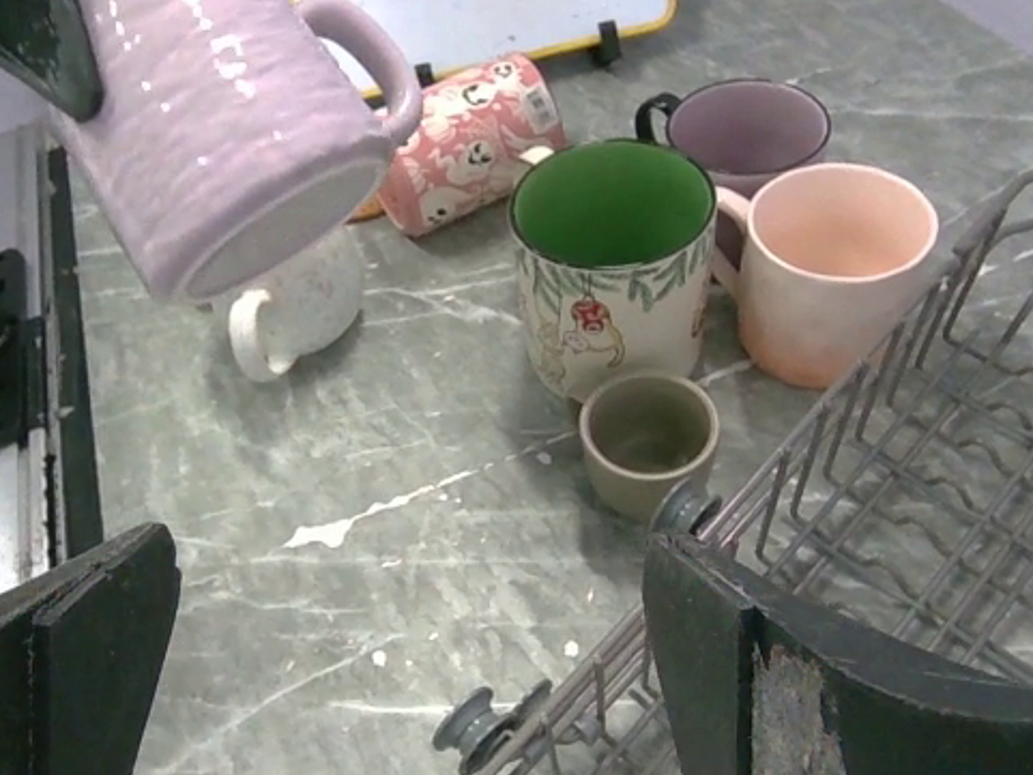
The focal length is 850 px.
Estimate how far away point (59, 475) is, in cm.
53.3
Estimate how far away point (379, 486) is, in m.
0.482
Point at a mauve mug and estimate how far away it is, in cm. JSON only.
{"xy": [752, 129], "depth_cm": 51.1}
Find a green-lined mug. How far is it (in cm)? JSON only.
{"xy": [613, 215], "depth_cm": 48.0}
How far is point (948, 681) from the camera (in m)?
0.075
